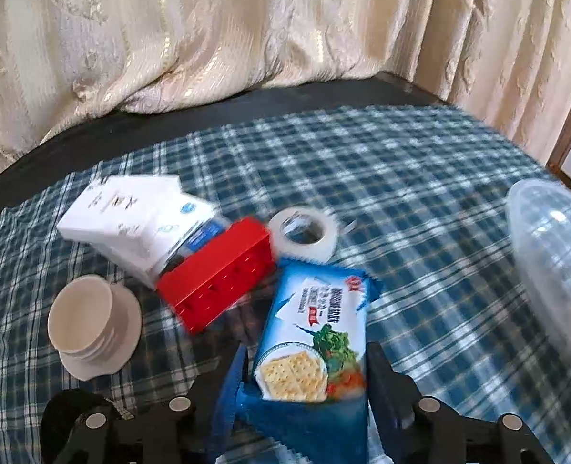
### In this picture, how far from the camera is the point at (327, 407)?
About 8.5cm.

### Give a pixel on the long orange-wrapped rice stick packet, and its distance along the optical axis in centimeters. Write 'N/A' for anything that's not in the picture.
N/A

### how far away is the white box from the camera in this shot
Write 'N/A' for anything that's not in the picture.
About 15.9cm.

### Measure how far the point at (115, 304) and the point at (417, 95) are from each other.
About 50.9cm.

